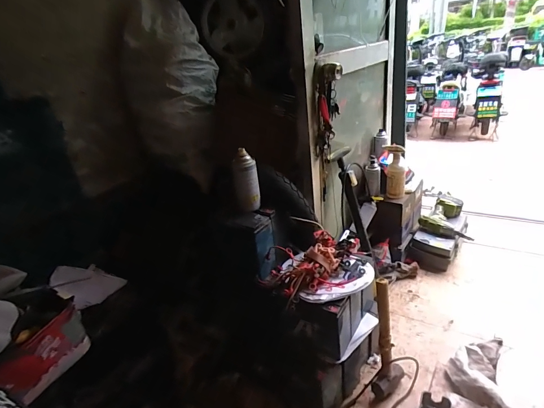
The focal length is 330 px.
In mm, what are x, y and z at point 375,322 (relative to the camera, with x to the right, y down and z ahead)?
(307, 351, 980)

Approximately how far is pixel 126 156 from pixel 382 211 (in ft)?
3.573

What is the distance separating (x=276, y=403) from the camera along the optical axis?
0.935 m

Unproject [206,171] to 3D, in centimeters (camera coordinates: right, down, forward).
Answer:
(-25.0, -12.3, 125.5)

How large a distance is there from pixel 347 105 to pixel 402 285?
0.749 meters

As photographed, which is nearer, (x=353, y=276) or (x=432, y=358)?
(x=353, y=276)

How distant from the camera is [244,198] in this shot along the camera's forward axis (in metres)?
0.950

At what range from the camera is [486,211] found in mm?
1996

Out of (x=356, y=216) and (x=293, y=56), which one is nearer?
(x=293, y=56)

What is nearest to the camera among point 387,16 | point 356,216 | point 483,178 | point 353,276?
point 353,276

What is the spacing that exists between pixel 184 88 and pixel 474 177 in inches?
79.70

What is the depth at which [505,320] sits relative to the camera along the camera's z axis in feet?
3.788

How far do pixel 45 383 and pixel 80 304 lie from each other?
0.358 m

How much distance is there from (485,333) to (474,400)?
0.291 metres

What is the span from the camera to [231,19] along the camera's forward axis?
142.8 centimetres

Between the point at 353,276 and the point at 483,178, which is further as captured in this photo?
the point at 483,178

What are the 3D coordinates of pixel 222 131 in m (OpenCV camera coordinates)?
(-0.182, -0.270, 1.221)

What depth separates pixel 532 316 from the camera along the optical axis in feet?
3.810

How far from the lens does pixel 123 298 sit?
3.643ft

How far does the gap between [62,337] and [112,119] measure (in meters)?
0.892

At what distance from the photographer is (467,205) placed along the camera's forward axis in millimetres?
2076

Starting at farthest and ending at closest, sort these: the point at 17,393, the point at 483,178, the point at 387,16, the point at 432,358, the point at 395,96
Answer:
the point at 483,178
the point at 395,96
the point at 387,16
the point at 432,358
the point at 17,393

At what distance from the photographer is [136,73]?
1.425 metres
